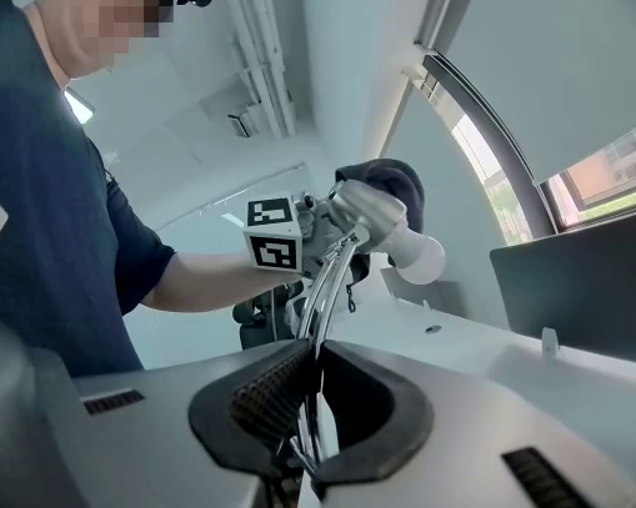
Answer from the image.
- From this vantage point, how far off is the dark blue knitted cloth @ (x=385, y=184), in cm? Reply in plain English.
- The camera is separated from the dark blue knitted cloth @ (x=385, y=184) by 18.3 cm.
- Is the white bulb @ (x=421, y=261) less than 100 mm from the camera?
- no
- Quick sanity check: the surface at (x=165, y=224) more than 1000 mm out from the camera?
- yes
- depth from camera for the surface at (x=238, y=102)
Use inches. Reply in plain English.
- From the viewpoint of this photo, the surface at (x=238, y=102) is 80.8 in away.
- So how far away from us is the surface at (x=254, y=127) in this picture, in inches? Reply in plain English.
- The surface at (x=254, y=127) appears at a camera distance of 83.6 in.
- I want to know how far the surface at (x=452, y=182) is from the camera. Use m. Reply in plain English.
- The z-distance from the camera to the surface at (x=452, y=182) is 0.661 m.
